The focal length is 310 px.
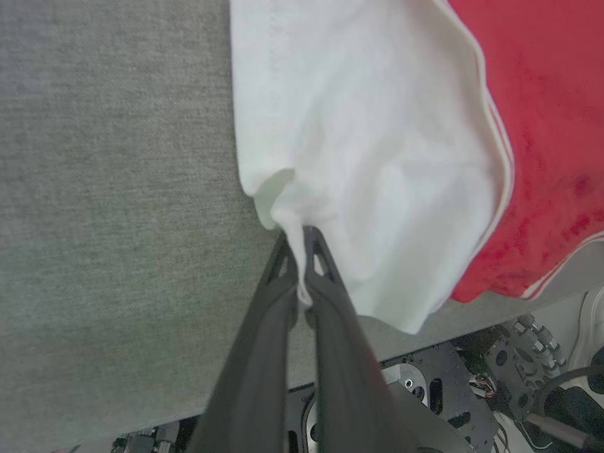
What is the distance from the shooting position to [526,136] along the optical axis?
0.144m

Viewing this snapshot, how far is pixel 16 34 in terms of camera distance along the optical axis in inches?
3.27

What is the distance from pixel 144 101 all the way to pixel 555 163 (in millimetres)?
188

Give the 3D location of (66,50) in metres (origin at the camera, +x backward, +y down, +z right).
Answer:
(-0.089, -0.055, -0.074)

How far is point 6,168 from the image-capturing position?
9.0 centimetres

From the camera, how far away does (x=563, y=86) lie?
5.86 inches

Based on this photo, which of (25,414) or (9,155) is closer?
(9,155)

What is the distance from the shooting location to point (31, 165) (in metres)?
0.092

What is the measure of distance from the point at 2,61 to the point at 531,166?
0.695 feet

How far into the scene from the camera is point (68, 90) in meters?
0.091

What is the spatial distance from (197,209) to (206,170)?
0.015 m

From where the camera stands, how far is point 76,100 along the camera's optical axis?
0.303 ft

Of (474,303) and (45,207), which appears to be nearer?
(45,207)

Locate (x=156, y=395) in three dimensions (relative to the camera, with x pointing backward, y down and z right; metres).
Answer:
(-0.133, 0.075, -0.064)

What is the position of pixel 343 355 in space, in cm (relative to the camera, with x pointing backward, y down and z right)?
(-6.3, 2.6, 0.8)

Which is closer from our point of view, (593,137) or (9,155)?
(9,155)

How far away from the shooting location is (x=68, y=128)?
93mm

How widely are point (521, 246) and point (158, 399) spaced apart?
19.3 cm

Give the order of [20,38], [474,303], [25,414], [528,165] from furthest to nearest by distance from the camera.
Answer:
1. [474,303]
2. [528,165]
3. [25,414]
4. [20,38]

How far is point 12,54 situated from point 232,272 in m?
0.102

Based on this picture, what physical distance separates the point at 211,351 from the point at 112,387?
42 millimetres

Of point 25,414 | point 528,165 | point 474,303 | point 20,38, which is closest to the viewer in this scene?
point 20,38

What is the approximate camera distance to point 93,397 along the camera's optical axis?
123 millimetres
